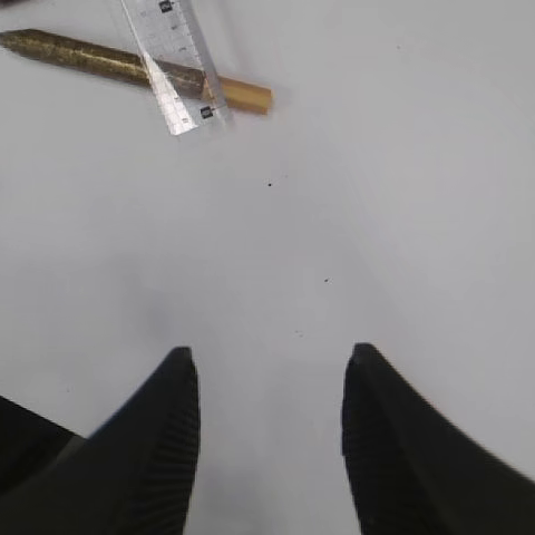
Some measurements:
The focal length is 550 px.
[request] need to line up on the ruler, how much each way
I need it in cm.
[reply] left by 4.1, up by 4.8
[request] Forward distance along the approach axis, fingertips to the ruler (cm)? Leave out the unit.
[reply] 17.8
